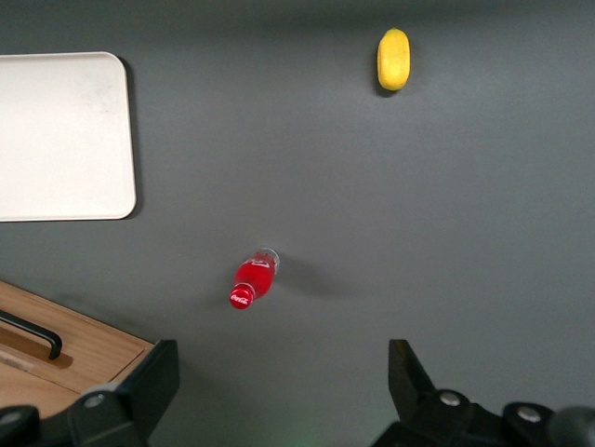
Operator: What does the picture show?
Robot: A robot gripper's view of a grey surface with a small red bottle, a yellow object, a white tray-like panel and a wooden piece with a handle.
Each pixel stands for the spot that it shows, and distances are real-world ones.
Operator: Now find how far point (91, 73) is from point (152, 243).
Robot: roughly 29.6 centimeters
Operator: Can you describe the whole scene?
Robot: A plain grey surface is seen from above, with a few items spread across it and plenty of empty space between them. A pale rounded panel and a wooden piece with a black handle sit along the left side, while a red bottle and a yellow oblong object lie in the open. Black gripper parts reach in from the bottom edge.
Operator: What is the Euclidean distance between point (581, 142) and the red bottle @ (253, 280)?
Robot: My estimate is 57.4 centimeters.
Operator: From the camera's point of view, which is nearer: the red bottle @ (253, 280) or point (91, 73)?
Robot: The red bottle @ (253, 280) is the nearer one.
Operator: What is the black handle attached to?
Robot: The wooden furniture piece
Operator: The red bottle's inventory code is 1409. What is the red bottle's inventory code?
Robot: The red bottle's inventory code is 1409.
